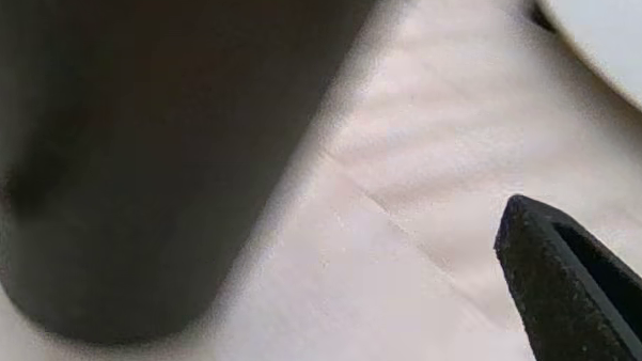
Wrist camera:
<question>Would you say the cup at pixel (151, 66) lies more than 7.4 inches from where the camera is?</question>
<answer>no</answer>
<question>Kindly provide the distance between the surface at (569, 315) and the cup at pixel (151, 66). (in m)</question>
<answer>0.069 metres</answer>
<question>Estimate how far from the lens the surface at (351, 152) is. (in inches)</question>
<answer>9.1 inches</answer>
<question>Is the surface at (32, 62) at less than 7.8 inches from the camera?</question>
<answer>yes</answer>
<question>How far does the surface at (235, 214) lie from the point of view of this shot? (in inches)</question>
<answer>5.1 inches</answer>
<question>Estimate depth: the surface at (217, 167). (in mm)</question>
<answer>114 millimetres</answer>
